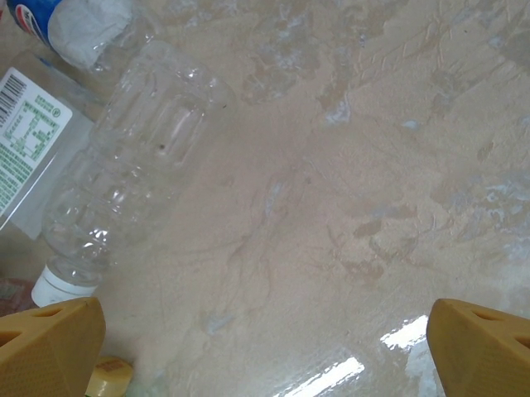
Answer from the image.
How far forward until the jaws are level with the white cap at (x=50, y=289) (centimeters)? Depth-wise, along the approach, the white cap at (x=50, y=289) lies in front of the fingers by 6.8 centimeters.
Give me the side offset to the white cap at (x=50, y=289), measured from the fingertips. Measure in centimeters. The lateral move that lines the hand up with the white cap at (x=50, y=289) is 12.0 centimeters left.
